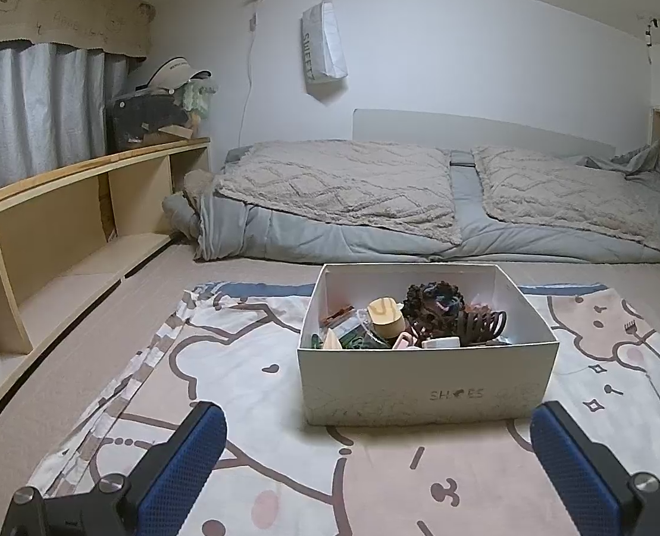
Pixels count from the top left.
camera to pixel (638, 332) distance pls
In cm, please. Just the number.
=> 51.8
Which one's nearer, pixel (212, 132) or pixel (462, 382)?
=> pixel (462, 382)
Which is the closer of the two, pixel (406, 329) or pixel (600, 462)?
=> pixel (600, 462)
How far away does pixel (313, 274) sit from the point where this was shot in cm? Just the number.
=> 88.4
